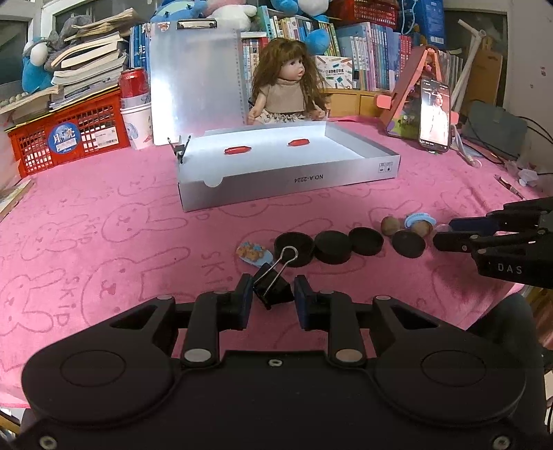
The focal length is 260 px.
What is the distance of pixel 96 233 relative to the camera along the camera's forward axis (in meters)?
0.240

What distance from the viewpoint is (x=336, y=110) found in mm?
677

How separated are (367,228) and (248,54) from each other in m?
0.542

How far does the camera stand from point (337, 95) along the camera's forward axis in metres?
0.655

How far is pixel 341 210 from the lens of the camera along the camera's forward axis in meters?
0.276

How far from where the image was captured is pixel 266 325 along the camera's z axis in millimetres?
161

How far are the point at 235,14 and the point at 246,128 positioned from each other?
1.253ft

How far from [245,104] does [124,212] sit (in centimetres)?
39.6

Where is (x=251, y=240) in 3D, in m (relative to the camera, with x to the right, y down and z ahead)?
(-0.021, 0.020, 0.235)

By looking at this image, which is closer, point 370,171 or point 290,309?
point 290,309

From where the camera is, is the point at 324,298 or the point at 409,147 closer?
the point at 324,298

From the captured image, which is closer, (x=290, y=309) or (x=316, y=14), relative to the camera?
(x=290, y=309)

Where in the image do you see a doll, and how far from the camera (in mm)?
(284, 86), 545 mm

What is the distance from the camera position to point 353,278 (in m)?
0.195

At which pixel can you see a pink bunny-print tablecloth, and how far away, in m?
(103, 221), 0.259 m

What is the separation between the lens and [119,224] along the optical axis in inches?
10.01

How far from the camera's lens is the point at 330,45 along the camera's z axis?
0.636 metres

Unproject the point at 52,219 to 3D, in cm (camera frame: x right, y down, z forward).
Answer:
(-31.6, 0.2, 26.5)

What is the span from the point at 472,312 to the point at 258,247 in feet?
0.619
